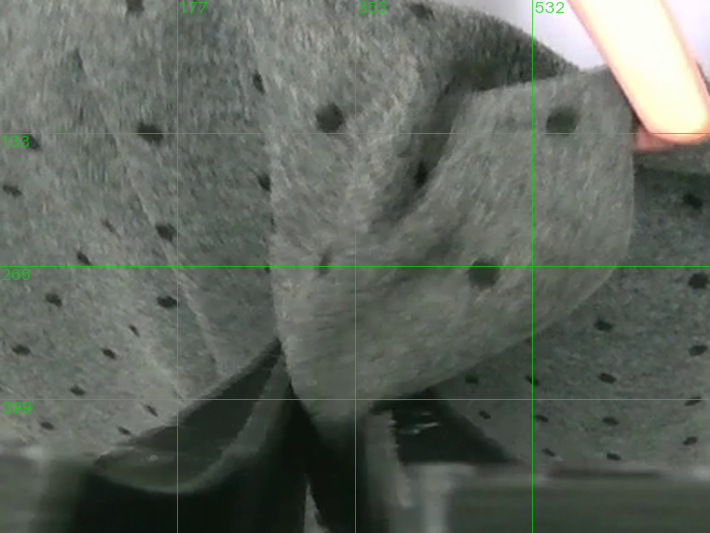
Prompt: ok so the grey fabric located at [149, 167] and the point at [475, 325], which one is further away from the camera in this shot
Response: The grey fabric located at [149, 167]

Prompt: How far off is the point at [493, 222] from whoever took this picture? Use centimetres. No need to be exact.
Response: Approximately 9 centimetres

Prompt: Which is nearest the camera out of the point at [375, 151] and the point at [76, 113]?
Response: The point at [375, 151]

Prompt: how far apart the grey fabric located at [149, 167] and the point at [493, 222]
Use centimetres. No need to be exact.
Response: Approximately 6 centimetres

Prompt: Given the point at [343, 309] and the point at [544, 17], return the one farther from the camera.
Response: The point at [544, 17]

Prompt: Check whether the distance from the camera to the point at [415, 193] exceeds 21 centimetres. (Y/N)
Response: N

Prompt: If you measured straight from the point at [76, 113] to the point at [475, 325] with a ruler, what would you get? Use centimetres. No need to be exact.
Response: Approximately 8 centimetres

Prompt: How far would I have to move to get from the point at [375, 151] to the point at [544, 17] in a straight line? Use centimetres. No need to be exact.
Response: Approximately 46 centimetres

